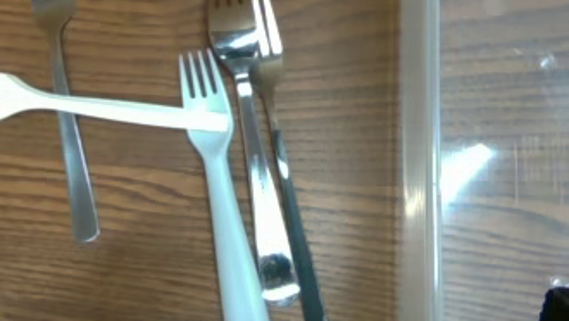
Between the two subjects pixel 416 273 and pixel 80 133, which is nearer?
pixel 416 273

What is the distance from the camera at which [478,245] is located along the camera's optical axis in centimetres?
29.9

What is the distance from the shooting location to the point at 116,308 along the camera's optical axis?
0.289m

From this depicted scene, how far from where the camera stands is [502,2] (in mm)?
319

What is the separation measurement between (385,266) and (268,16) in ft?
0.490

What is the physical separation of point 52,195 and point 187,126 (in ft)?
0.262

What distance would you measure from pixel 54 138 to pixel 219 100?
0.303 feet

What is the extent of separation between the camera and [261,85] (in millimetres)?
305

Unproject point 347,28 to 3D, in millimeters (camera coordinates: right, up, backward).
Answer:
(36, 75, -315)

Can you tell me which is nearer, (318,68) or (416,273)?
(416,273)

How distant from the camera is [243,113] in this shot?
30.3 centimetres

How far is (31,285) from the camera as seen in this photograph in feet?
0.947

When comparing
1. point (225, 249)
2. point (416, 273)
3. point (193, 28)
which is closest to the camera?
point (416, 273)

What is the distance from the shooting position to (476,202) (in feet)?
0.991

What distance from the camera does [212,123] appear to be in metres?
0.298

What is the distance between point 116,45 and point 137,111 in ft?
0.138

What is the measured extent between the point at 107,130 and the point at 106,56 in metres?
0.043

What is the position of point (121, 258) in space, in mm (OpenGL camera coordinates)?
(-84, -50, -292)

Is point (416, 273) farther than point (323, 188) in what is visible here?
No

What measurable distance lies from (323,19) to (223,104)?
76 millimetres

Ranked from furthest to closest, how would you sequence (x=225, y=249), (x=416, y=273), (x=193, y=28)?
(x=193, y=28) → (x=225, y=249) → (x=416, y=273)

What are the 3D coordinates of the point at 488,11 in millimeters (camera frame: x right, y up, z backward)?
(117, 86, -318)

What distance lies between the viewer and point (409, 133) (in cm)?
28.5
